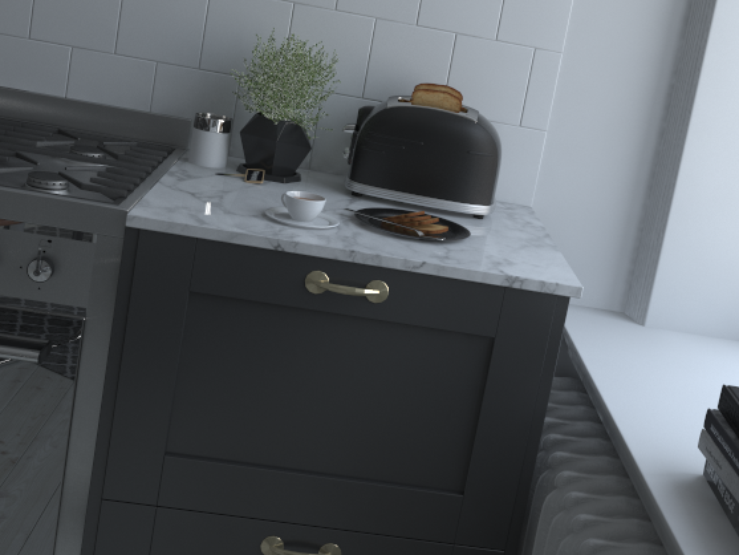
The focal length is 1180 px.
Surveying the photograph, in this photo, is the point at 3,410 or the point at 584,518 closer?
the point at 584,518

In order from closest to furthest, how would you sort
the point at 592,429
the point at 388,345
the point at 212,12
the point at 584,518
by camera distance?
the point at 584,518 → the point at 388,345 → the point at 592,429 → the point at 212,12

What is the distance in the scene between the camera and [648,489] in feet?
5.42

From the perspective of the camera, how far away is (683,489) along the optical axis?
5.46ft

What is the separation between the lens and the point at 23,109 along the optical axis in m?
2.41

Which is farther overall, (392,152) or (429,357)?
(392,152)

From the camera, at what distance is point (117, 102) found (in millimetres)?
2428

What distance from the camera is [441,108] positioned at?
2.23 metres

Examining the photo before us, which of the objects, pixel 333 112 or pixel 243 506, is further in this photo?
pixel 333 112

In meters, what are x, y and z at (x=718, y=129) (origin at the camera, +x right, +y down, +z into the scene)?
(0.72, -0.30, 2.35)

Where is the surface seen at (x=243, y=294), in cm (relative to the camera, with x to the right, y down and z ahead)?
(-20, 2, 189)

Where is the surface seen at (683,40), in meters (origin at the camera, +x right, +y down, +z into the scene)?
(0.66, -0.50, 2.39)

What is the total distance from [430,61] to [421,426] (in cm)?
82

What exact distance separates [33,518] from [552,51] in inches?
51.8

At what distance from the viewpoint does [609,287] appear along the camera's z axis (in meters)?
2.53

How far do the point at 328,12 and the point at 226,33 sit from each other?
0.21 meters

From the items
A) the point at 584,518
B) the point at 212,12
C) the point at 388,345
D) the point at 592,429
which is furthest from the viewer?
the point at 212,12

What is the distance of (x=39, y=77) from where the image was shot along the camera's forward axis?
242 cm

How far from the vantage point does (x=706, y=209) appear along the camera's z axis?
2.40 m

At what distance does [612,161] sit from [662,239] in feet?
0.65

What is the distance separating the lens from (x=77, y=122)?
2.42m

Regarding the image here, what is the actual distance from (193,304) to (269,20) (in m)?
0.74

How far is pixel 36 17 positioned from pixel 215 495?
1.04m
